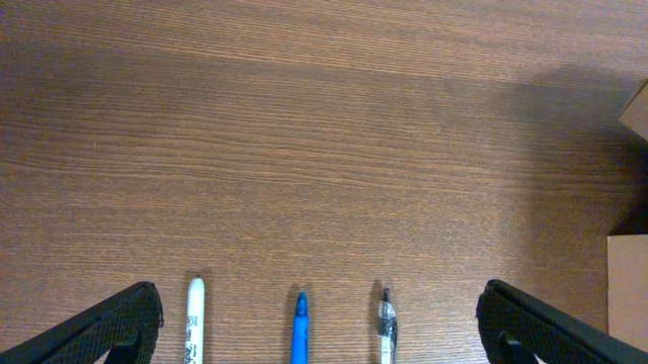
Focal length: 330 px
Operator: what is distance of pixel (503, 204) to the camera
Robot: About 10.9 in from the camera.
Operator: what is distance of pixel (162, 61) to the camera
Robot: About 10.7 in from the camera.
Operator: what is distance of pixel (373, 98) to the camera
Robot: About 11.2 in from the camera.
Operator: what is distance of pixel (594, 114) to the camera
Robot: About 12.0 in from the camera.
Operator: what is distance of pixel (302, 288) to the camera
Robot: About 9.7 in from the camera.
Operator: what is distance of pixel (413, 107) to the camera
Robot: About 11.3 in from the camera.
